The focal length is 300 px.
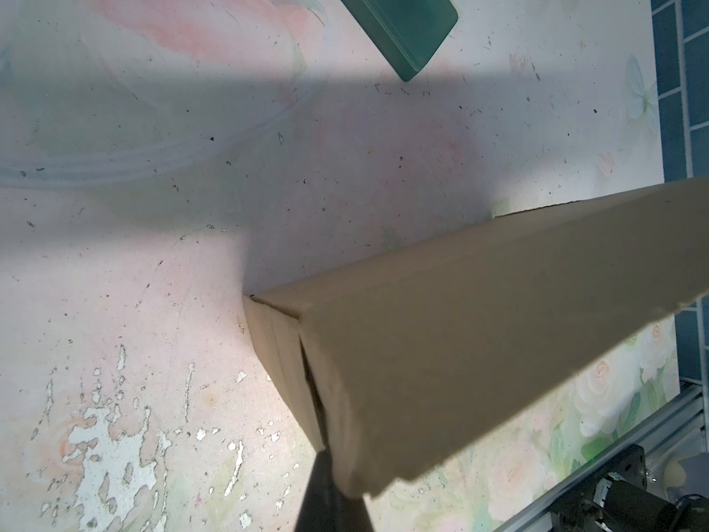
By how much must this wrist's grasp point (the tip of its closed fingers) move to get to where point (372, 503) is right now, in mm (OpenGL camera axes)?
(26, -155, -184)

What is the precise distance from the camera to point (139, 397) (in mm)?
196

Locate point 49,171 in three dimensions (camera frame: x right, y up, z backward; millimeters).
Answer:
(-198, 58, -183)

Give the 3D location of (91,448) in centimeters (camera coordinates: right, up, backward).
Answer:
(-18.2, -11.7, -18.2)

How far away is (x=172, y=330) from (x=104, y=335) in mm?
42

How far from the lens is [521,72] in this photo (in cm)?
38.9

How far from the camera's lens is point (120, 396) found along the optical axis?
19.1 cm

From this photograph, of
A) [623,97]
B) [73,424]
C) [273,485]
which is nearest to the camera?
[73,424]

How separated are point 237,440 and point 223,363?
60 millimetres

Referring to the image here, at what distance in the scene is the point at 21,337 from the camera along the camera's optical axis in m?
0.170

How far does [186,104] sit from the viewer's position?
0.221 m

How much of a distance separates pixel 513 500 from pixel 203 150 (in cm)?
48.6

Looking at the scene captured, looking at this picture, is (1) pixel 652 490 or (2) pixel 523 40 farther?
(1) pixel 652 490

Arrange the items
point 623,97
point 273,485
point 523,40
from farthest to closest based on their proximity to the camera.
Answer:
point 623,97
point 523,40
point 273,485

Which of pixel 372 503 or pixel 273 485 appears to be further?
pixel 372 503

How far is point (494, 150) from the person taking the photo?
364 millimetres

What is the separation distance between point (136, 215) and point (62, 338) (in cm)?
9.0

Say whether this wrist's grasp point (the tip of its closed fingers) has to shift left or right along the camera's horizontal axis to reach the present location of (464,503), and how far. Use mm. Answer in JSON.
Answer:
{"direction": "right", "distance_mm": 131}

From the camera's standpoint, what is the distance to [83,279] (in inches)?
7.34

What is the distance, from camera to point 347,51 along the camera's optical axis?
0.284m

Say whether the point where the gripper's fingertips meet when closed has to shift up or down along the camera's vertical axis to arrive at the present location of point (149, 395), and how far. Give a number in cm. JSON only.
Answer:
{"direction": "down", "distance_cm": 3.0}

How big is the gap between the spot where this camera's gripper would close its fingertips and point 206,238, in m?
0.186

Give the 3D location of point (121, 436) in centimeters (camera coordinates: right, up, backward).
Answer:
(-16.6, -11.3, -19.0)

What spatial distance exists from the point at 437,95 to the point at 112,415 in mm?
388

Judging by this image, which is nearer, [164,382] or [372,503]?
[164,382]

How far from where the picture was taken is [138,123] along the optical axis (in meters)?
0.207

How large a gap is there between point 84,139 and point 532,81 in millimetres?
459
